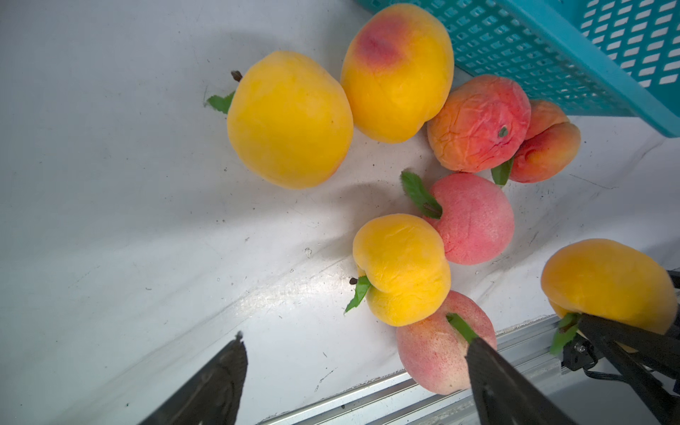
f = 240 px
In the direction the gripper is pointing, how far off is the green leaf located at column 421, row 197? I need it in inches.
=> About 5.2 inches
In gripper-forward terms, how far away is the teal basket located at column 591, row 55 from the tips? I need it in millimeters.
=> About 97 millimeters
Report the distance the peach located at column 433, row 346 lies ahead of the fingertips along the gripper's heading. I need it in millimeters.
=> About 53 millimeters
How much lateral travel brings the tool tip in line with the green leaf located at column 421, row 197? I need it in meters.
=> 0.065 meters to the right
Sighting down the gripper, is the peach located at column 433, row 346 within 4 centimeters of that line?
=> No
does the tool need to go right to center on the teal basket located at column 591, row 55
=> Yes
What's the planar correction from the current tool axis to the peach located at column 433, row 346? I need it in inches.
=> 2.5 inches to the right, 2.9 inches down
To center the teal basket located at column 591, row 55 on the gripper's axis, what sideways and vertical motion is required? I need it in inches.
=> 5.5 inches to the right, 4.0 inches up
